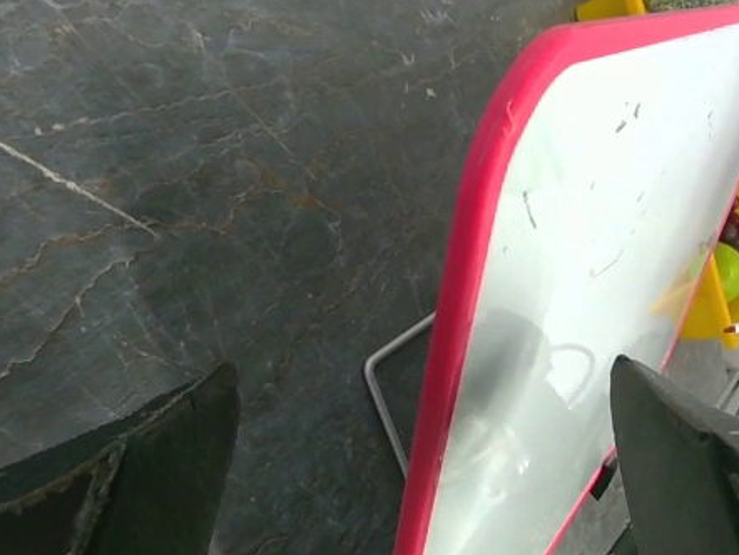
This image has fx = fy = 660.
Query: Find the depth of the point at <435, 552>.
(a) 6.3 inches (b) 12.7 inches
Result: (a)
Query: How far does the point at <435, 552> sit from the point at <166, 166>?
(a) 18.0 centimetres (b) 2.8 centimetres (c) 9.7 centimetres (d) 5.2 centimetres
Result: (a)
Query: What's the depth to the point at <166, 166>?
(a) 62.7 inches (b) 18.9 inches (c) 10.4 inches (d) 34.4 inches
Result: (c)
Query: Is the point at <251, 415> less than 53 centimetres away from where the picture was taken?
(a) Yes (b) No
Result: (a)
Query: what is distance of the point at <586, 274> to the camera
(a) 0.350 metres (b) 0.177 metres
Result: (b)
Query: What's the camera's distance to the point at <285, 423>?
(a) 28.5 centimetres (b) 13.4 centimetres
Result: (a)
